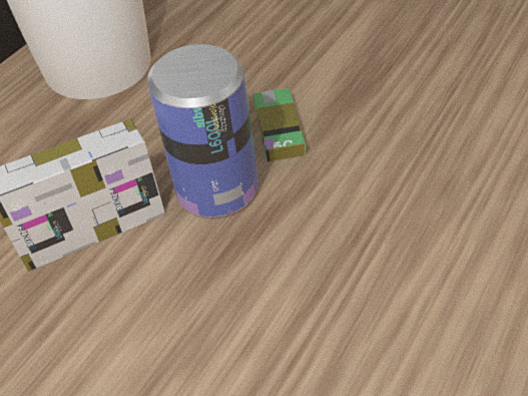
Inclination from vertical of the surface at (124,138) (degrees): 90 deg
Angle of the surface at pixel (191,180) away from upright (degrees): 0 deg
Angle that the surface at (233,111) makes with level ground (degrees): 90 deg
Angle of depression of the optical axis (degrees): 49 deg
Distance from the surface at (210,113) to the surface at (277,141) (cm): 12.2 cm
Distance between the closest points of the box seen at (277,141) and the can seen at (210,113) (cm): 1.5 cm
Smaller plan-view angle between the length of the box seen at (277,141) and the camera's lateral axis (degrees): 81 deg
